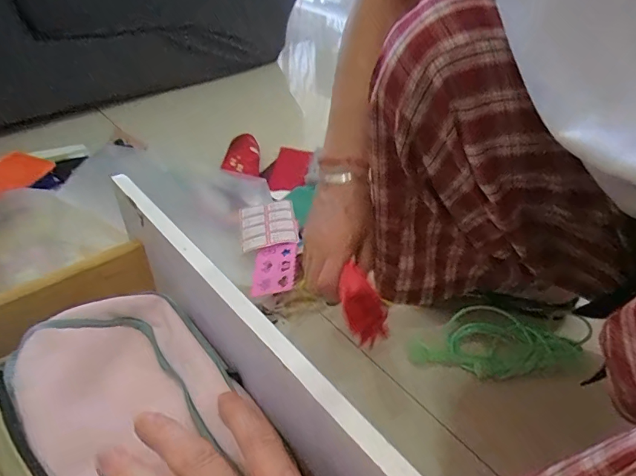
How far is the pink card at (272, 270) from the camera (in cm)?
61.6
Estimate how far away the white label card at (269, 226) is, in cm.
69.2
